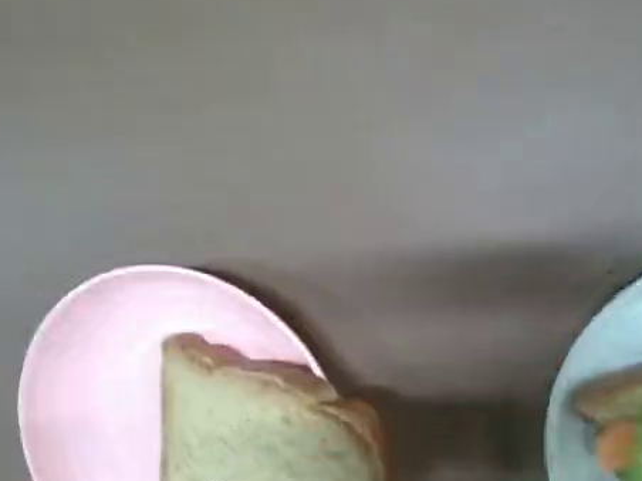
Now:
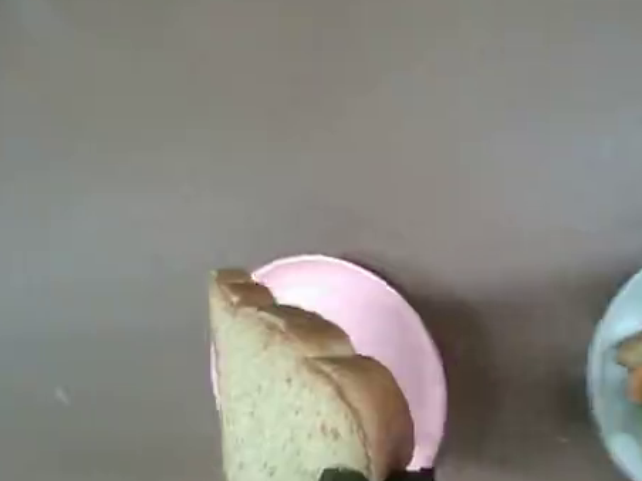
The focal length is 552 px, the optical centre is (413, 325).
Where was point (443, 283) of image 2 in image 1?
[347, 304]
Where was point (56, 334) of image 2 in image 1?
out of view
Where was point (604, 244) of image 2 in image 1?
[563, 257]
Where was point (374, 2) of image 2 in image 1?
out of view
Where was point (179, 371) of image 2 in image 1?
out of view
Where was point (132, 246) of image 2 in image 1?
out of view
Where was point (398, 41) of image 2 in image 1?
out of view
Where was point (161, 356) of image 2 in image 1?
out of view
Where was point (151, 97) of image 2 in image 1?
out of view
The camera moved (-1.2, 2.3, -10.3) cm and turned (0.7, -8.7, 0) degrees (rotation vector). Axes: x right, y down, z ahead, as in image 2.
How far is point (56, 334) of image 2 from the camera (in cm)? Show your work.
In image 1: out of view, so can't triangulate
Depth by eye ≈ 54.7 cm
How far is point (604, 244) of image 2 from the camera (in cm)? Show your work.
In image 1: (563, 257)
Lens distortion: small
Corrected for the turn = (563, 257) rotated by (-0.7, 8.7, 0) degrees = (657, 260)
Shift in x = 657 - 604 = 53 px
Pixels from centre = 657 - 413 = 244 px
Depth = (focal length · move right - pixels from centre · move ahead) / shift = (552 · (-1.2) - 244 · (-10.3)) / 53 = (-662.4 - (-2513.2)) / 53 = 1850.8 / 53 = 34.9 cm
